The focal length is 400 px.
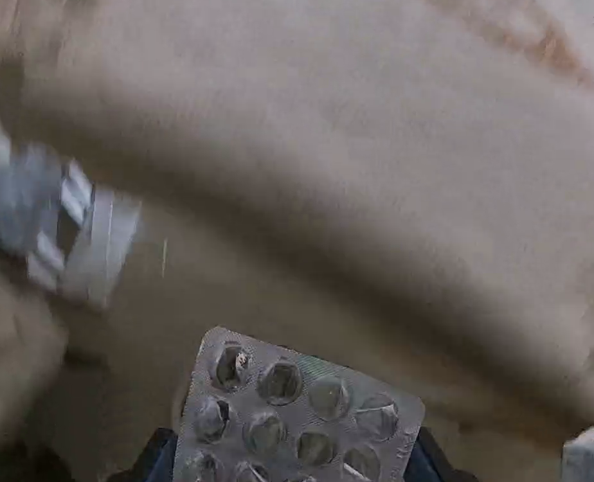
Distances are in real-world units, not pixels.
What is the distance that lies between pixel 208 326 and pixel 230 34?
0.74 meters

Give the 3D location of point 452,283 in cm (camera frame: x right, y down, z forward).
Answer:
(8.5, 2.1, 20.6)

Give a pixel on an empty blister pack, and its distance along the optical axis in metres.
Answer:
(297,436), 0.119 metres

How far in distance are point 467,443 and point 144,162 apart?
103.9cm

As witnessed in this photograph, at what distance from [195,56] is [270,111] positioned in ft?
0.20

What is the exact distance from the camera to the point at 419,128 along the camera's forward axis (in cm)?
23.1

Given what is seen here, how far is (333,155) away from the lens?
20.9 cm

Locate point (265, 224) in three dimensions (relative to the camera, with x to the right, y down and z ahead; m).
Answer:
(-0.017, -0.009, 0.212)

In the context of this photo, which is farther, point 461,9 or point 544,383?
point 461,9

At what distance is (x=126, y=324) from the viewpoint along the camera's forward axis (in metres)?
0.84

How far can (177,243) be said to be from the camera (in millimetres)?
927

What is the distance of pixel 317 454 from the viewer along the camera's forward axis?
118mm

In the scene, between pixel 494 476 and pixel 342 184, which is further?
pixel 494 476

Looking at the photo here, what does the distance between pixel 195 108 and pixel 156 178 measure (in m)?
0.04

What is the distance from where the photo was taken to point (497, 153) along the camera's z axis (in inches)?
9.56

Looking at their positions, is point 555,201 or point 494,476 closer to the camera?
point 555,201

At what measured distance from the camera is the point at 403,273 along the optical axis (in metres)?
0.21

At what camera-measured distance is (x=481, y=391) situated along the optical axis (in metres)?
0.24
